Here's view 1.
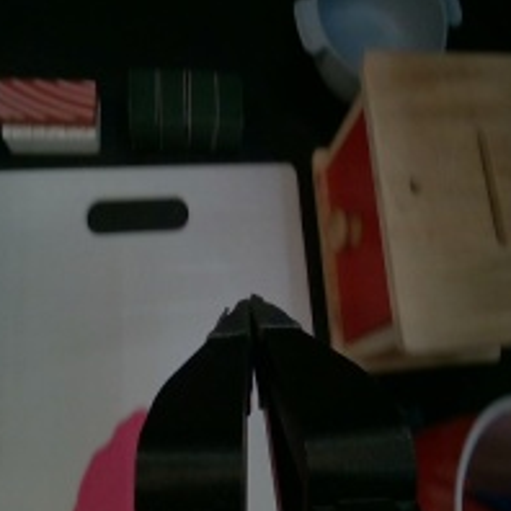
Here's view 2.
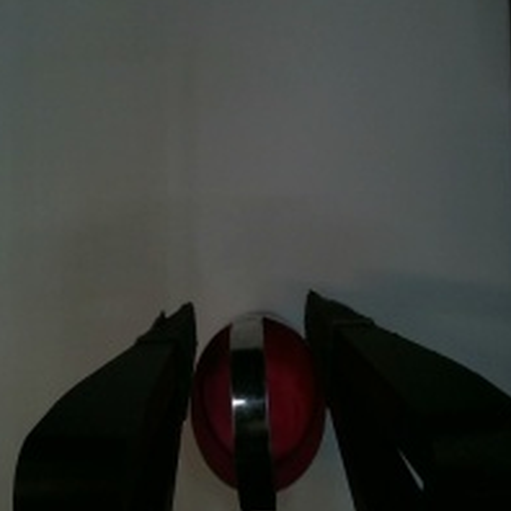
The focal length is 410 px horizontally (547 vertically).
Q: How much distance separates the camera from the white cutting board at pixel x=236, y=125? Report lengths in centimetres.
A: About 21.4 cm
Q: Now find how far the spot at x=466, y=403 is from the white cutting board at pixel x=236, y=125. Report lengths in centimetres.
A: About 16.2 cm
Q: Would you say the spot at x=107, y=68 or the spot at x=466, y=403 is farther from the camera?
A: The spot at x=107, y=68
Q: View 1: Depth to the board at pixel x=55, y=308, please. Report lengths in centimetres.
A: About 31.0 cm
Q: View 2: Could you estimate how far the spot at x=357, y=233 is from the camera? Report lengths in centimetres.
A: About 20.9 cm
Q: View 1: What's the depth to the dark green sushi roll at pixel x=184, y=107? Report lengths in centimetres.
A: About 35.0 cm
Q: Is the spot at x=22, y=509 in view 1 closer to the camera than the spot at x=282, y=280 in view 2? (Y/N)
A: N
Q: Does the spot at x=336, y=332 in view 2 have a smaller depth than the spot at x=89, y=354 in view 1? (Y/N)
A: Y
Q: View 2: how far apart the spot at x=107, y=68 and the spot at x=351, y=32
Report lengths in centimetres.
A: About 13.2 cm
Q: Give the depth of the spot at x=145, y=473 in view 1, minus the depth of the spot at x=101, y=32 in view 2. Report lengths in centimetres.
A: -15.2 cm
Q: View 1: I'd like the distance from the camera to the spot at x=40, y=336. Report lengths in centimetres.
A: About 30.2 cm
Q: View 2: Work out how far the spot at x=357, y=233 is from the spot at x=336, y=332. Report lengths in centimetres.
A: About 10.2 cm
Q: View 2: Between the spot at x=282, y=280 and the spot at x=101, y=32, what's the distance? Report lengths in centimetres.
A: About 14.3 cm
